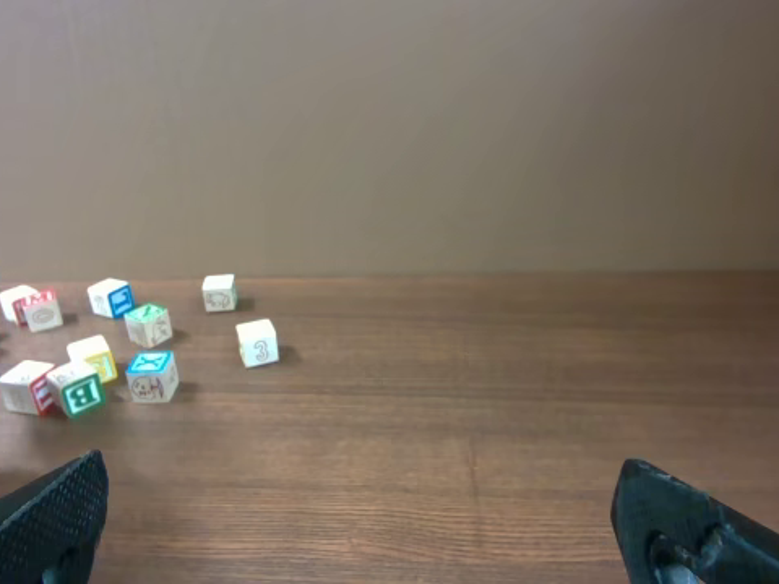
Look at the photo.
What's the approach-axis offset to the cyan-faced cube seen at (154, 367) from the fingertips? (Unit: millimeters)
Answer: 277 mm
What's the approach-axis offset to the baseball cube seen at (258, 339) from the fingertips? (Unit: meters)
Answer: 0.324 m
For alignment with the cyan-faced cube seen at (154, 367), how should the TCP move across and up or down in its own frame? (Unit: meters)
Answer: left 0.163 m, down 0.155 m
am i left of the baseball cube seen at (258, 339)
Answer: no
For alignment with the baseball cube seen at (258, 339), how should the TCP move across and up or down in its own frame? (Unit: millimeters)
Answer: left 90 mm, down 157 mm
